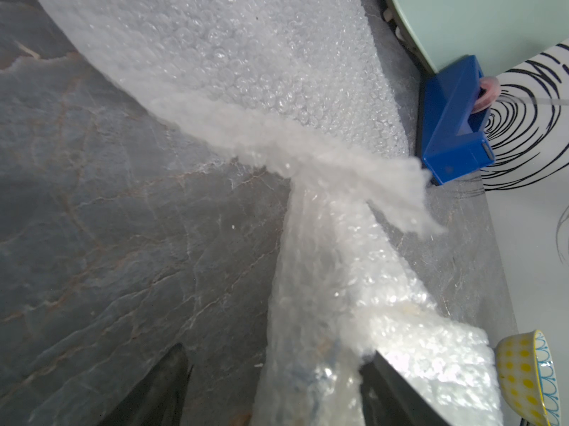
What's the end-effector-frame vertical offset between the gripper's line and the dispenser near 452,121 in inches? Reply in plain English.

A correction of 2.1 in up.

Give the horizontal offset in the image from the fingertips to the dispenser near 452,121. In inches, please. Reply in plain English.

Probably 8.4 in to the right.

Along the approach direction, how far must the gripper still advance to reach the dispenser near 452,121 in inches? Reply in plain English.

9.2 in along the approach axis.

